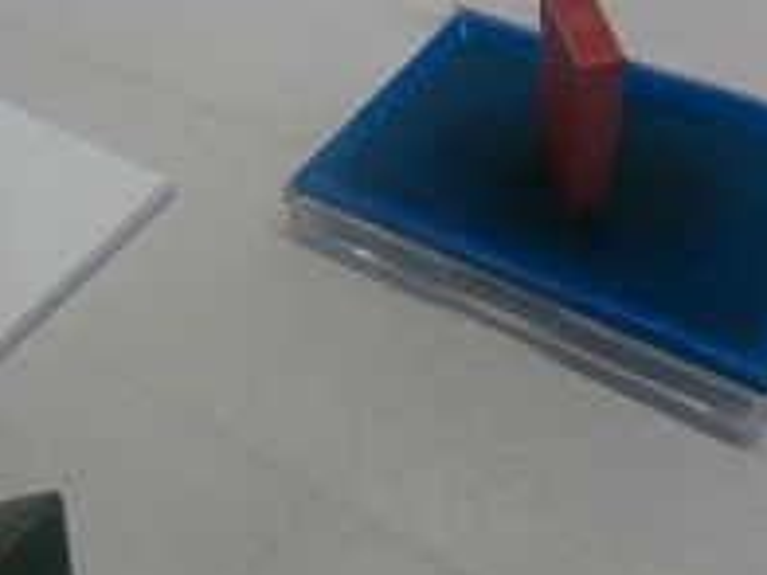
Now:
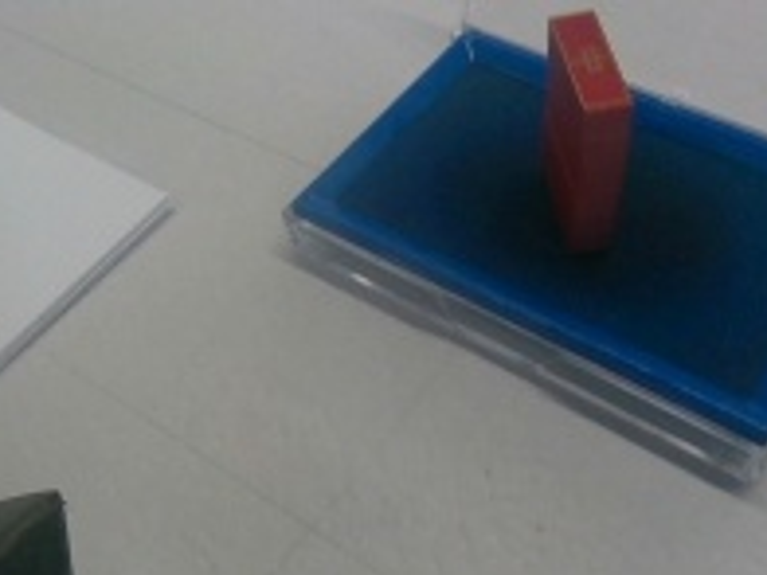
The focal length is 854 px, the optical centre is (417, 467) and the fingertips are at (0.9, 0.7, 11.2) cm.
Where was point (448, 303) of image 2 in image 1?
[449, 271]
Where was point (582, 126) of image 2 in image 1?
[576, 87]
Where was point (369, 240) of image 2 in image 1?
[370, 212]
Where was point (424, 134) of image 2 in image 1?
[421, 110]
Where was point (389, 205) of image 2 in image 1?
[389, 178]
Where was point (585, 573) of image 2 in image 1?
[593, 527]
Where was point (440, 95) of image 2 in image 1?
[434, 73]
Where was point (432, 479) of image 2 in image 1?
[438, 441]
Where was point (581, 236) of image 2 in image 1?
[578, 200]
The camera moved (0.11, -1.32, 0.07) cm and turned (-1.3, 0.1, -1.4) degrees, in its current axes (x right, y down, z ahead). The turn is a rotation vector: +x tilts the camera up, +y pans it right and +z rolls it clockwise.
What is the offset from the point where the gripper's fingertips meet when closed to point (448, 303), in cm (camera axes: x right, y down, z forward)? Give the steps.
Match in image 1: (449, 271)
Lens distortion: small
Corrected for the turn = (449, 271) rotated by (1.3, -0.1, 1.4) degrees = (453, 251)
Disparity in y = 251 - 303 = -52 px
Pixels from centre = 251 - 467 = -216 px
Depth = (focal length * move down - pixels from centre * move ahead) / disparity = (854 * (-1.32) - (-216) * 0.07) / (-52) = (-1127.28 - (-15.12)) / (-52) = -1112.16 / (-52) = 21.4 cm
Right of the camera = (x - centre x) * depth / focal length = (448 - 417) * 21.4 / 854 = 0.8 cm
Down from the camera = (y - centre y) * depth / focal length = (303 - 467) * 21.4 / 854 = -4.1 cm
From the fingertips = (right, down, depth) - fingertips = (0.8, -4.1, 21.4) - (0.9, 0.7, 11.2) = (-0.1, -4.8, 10.2) cm
Between the fingers? no
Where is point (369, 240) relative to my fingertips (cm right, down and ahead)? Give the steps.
Match in image 1: (370, 212)
Lens distortion: small
Corrected for the turn = (370, 212) rotated by (1.3, -0.1, 1.4) degrees = (375, 190)
Disparity in y = 190 - 240 = -50 px
Pixels from centre = 190 - 467 = -277 px
Depth = (focal length * move down - pixels from centre * move ahead) / disparity = (854 * (-1.32) - (-277) * 0.07) / (-50) = (-1127.28 - (-19.39)) / (-50) = -1107.89 / (-50) = 22.2 cm
Right of the camera = (x - centre x) * depth / focal length = (369 - 417) * 22.2 / 854 = -1.2 cm
Down from the camera = (y - centre y) * depth / focal length = (240 - 467) * 22.2 / 854 = -5.9 cm
From the fingertips = (right, down, depth) - fingertips = (-1.2, -5.9, 22.2) - (0.9, 0.7, 11.2) = (-2.1, -6.6, 11.0) cm
Between the fingers? no
